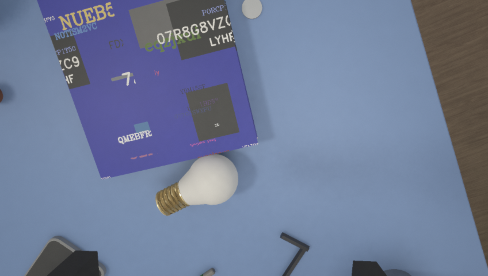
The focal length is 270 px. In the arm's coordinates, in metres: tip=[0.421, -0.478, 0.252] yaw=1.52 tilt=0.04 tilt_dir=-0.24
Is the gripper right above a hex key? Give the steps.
Hex key: at (298, 255)
Spot straight below the gripper: (242, 159)
Offset right in the image: about 0.061 m
Offset up in the image: about -0.101 m
Image right, in the arm's axes = (cos(yaw), sin(yaw)) = (cos(1.52), sin(1.52)) = (0.051, 0.999)
Image up, in the arm's axes = (-sin(yaw), cos(yaw)) = (-0.999, 0.051)
Move = offset right * image right + offset up * image up = 0.061 * (0.051, 0.999) + (-0.101) * (-0.999, 0.051) = (0.104, 0.056) m
Goal = tip + move = (0.421, -0.478) + (0.104, 0.056) = (0.525, -0.422) m
Length of the move = sqrt(0.104^2 + 0.056^2) = 0.118 m
Lined up (within 0.02 m)? 0.118 >= 0.02, so no
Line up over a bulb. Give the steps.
Bulb: at (200, 185)
Spot straight below the gripper: (242, 159)
Offset right in the image: about -0.034 m
Offset up in the image: about -0.010 m
Image right, in the arm's axes = (cos(yaw), sin(yaw)) = (cos(1.52), sin(1.52)) = (0.051, 0.999)
Image up, in the arm's axes = (-sin(yaw), cos(yaw)) = (-0.999, 0.051)
Move = offset right * image right + offset up * image up = -0.034 * (0.051, 0.999) + (-0.010) * (-0.999, 0.051) = (0.008, -0.034) m
Goal = tip + move = (0.421, -0.478) + (0.008, -0.034) = (0.429, -0.512) m
Length of the move = sqrt(0.008^2 + (-0.034)^2) = 0.035 m
Lined up before moving (within 0.02 m)? 0.035 >= 0.02, so no
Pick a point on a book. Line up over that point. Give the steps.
Book: at (151, 79)
Spot straight below the gripper: (242, 159)
Offset right in the image: about -0.078 m
Offset up in the image: about 0.078 m
Image right, in the arm's axes = (cos(yaw), sin(yaw)) = (cos(1.52), sin(1.52)) = (0.051, 0.999)
Image up, in the arm's axes = (-sin(yaw), cos(yaw)) = (-0.999, 0.051)
Move = offset right * image right + offset up * image up = -0.078 * (0.051, 0.999) + 0.078 * (-0.999, 0.051) = (-0.082, -0.074) m
Goal = tip + move = (0.421, -0.478) + (-0.082, -0.074) = (0.339, -0.552) m
Length of the move = sqrt((-0.082)^2 + (-0.074)^2) = 0.110 m
Lined up before moving (within 0.02 m)? 0.110 >= 0.02, so no
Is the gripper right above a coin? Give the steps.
Coin: at (251, 8)
Spot straight below the gripper: (242, 159)
Offset right in the image: about 0.006 m
Offset up in the image: about 0.141 m
Image right, in the arm's axes = (cos(yaw), sin(yaw)) = (cos(1.52), sin(1.52)) = (0.051, 0.999)
Image up, in the arm's axes = (-sin(yaw), cos(yaw)) = (-0.999, 0.051)
Move = offset right * image right + offset up * image up = 0.006 * (0.051, 0.999) + 0.141 * (-0.999, 0.051) = (-0.141, 0.013) m
Goal = tip + move = (0.421, -0.478) + (-0.141, 0.013) = (0.280, -0.465) m
Length of the move = sqrt((-0.141)^2 + 0.013^2) = 0.142 m
Lined up (within 0.02 m)? 0.142 >= 0.02, so no
